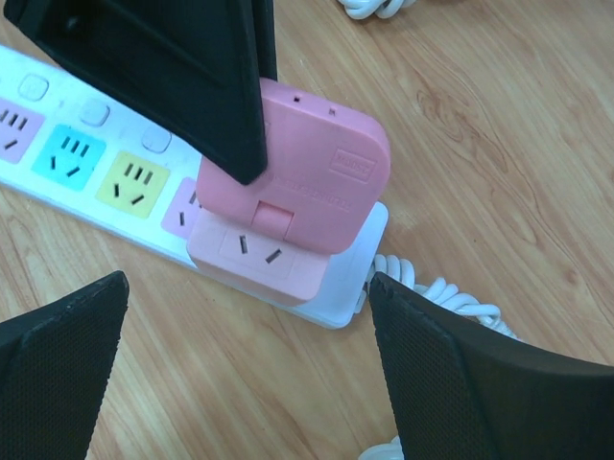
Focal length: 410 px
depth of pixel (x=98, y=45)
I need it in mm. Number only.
117
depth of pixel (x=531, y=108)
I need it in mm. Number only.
314
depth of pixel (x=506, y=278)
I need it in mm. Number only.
281
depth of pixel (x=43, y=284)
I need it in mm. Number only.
237
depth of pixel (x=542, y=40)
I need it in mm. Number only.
329
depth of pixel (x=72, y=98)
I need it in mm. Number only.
242
